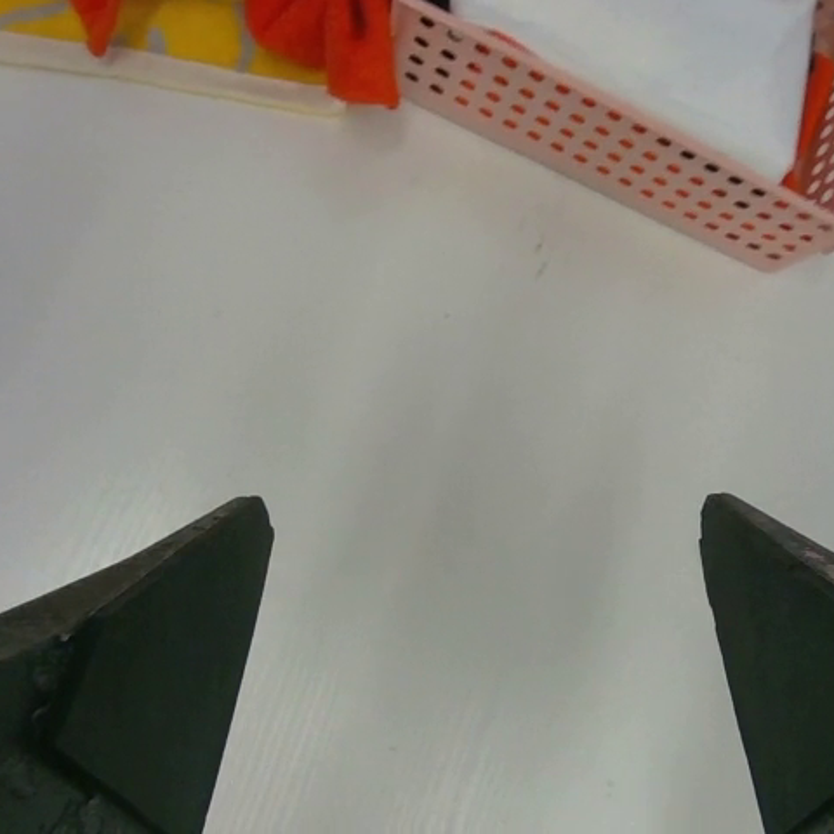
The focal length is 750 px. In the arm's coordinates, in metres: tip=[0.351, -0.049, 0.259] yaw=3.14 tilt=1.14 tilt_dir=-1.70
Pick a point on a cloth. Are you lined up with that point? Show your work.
Cloth: pixel (699, 59)
Spot straight below the gripper: (357, 567)
Offset right in the picture ≈ 0.168 m
Offset up in the picture ≈ 0.270 m
Picture right, in the arm's axes = (cos(yaw), sin(yaw)) = (cos(3.14), sin(3.14)) = (-1.000, 0.002)
Picture up, in the arm's axes = (-sin(yaw), cos(yaw)) = (-0.002, -1.000)
Move = offset right × picture right + offset up × picture up = 0.168 × (-1.000, 0.002) + 0.270 × (-0.002, -1.000) = (-0.169, -0.270) m
New position = tip + move = (0.351, -0.049) + (-0.169, -0.270) = (0.182, -0.319) m
Distance to move = √((-0.169)² + (-0.270)²) = 0.319 m
Lined up (within 0.02 m)? 0.319 ≥ 0.02, so no
